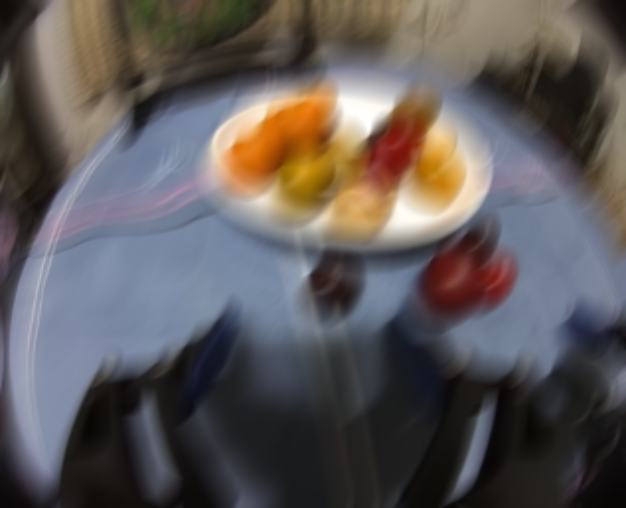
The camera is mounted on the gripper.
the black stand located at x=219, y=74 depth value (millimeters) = 333
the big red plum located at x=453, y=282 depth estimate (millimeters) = 108
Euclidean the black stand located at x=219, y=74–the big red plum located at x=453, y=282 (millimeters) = 472
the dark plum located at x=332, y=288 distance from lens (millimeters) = 124
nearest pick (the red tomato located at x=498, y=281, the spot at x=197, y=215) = red tomato located at x=498, y=281
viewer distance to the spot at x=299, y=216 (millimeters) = 167
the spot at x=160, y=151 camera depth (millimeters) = 241
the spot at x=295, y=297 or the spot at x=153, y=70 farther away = spot at x=153, y=70
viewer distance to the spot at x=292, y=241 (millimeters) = 156
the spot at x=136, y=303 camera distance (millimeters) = 134
